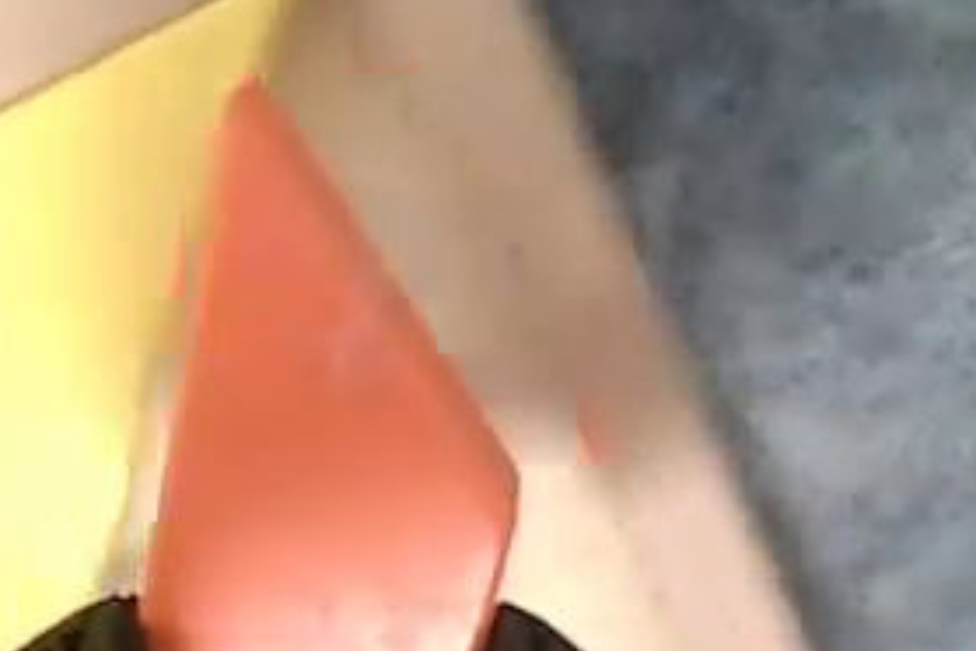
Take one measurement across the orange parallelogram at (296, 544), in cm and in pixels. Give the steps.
Physical size ~ 2.7 cm
Edges: (155, 520), (500, 581)
Apparent size = sqrt((500 - 155)**2 + (581 - 520)**2) = 350 px
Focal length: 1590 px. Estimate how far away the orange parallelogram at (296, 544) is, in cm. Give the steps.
Distance = focal length * physical size / apparent size = 1590 * 2.7 / 350 = 12.3 cm
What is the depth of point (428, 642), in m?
0.119
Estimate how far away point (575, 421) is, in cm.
14.7
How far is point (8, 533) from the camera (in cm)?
15.3
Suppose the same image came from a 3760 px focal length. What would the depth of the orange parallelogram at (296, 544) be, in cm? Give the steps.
Distance = focal length * physical size / apparent size = 3760 * 2.7 / 350 = 29.0 cm
